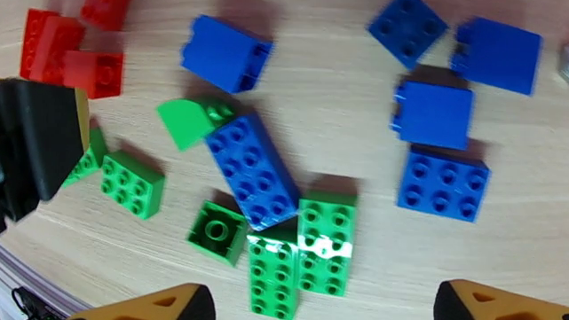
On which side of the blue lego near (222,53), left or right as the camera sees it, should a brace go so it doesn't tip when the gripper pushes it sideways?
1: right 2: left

2

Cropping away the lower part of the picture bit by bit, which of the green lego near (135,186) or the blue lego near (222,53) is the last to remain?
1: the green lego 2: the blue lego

2

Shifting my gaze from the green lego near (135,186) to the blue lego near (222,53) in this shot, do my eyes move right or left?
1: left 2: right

2

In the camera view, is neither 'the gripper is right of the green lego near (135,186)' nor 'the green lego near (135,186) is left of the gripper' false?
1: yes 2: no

1

